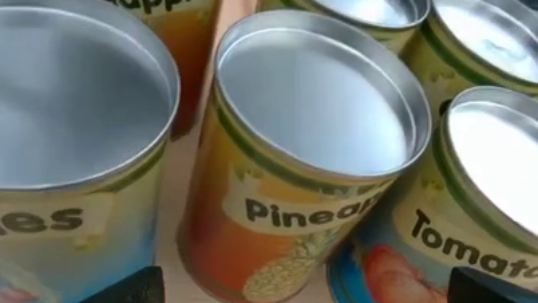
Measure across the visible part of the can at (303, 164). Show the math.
Physical size ≈ 5.8 cm
Opposite edges: (199, 143), (391, 183)
Apparent size = √((391 - 199)² + (183 - 143)²) = 196 px
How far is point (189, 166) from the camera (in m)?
0.218
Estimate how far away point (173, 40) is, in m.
0.168
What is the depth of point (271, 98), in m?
0.119
